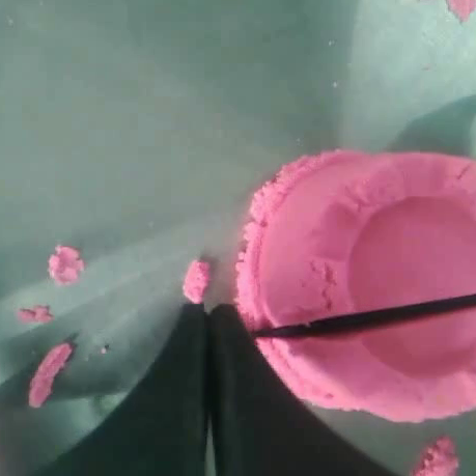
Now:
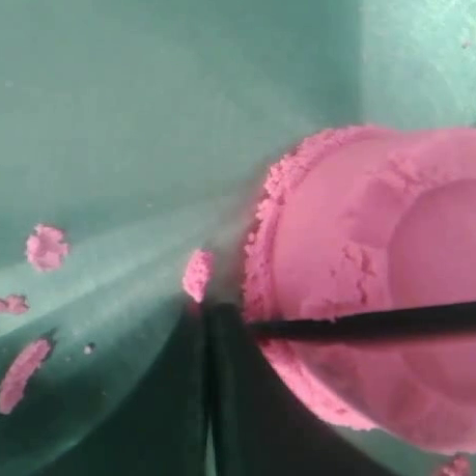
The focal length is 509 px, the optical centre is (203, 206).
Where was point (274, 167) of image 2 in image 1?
[257, 193]
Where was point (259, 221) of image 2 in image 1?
[247, 241]
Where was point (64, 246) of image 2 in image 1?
[80, 262]
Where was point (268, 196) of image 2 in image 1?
[253, 219]
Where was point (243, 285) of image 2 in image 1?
[236, 296]
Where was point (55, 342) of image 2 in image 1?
[76, 345]
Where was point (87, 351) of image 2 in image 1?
[103, 351]
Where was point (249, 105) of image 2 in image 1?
[236, 140]
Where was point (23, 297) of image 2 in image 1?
[47, 307]
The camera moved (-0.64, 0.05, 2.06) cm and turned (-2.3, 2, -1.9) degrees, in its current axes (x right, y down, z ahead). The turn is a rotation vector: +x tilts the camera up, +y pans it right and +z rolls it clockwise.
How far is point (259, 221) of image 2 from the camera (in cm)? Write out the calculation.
Match in image 1: (247, 241)
Lens distortion: small
Corrected for the turn = (247, 241) rotated by (2.3, -2, 1.9) degrees = (228, 222)
Shift in x = 228 − 259 = -31 px
Pixels from centre = 228 − 203 = 25 px
Depth = (focal length × move right − pixels from centre × move ahead) / shift = (509 × (-0.64) − 25 × 2.06) / (-31) = (-325.76 − 51.5) / (-31) = -377.26 / (-31) = 12.2 cm
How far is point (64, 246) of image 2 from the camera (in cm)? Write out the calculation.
Match in image 1: (80, 262)
Lens distortion: small
Corrected for the turn = (80, 262) rotated by (2.3, -2, 1.9) degrees = (60, 237)
Shift in y = 237 − 246 = -9 px, too small to triangulate
Depth by eye ≈ 11.6 cm
